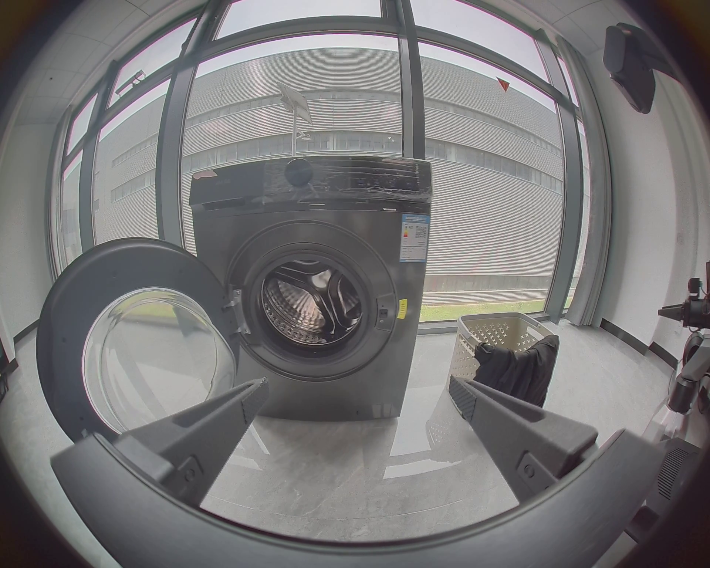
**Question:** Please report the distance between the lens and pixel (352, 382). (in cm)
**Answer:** ~54.2 cm.

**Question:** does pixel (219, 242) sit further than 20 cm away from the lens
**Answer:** Yes.

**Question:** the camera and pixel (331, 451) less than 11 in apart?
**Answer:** No.

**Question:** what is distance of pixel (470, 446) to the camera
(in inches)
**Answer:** ~18.9 in.

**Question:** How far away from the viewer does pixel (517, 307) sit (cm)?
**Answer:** ~128.7 cm.

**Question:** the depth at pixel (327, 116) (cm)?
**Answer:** ~84.1 cm.

